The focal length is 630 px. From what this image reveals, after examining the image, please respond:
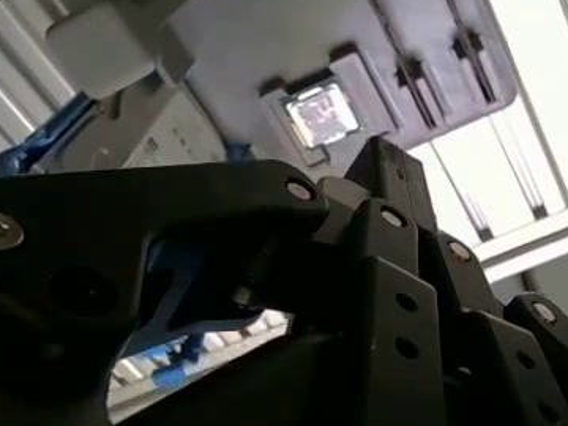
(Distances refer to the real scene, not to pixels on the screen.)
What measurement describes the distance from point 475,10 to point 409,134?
0.082m

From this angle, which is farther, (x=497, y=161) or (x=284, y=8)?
(x=497, y=161)

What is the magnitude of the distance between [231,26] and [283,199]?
0.862 ft

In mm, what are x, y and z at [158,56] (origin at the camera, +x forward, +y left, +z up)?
(226, 44, 56)

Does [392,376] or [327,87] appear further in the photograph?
[327,87]

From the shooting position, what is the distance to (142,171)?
9.9cm

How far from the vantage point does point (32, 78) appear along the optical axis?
0.390 m

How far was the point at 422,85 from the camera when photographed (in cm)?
34.9

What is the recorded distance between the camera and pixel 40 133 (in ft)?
0.841

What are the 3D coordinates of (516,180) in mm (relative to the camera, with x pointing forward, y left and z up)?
(387, -150, 21)

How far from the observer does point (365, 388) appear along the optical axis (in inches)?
2.78

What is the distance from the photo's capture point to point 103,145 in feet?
0.927

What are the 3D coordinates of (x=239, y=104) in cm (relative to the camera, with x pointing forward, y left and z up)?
(37.3, 2.6, 6.4)

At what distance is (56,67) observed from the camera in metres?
0.384

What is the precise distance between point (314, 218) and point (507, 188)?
0.315 meters

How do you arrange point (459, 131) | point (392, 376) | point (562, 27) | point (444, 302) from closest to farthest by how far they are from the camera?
point (392, 376) → point (444, 302) → point (562, 27) → point (459, 131)

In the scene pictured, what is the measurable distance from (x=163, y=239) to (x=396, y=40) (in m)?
0.278

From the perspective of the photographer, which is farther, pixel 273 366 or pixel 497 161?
pixel 497 161

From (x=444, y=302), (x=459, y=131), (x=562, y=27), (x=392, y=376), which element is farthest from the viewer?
(x=459, y=131)

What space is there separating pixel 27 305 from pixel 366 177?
8.9cm

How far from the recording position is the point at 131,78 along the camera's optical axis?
8.94 inches

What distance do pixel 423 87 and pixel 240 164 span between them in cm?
26.1

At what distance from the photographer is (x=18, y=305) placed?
0.229 ft
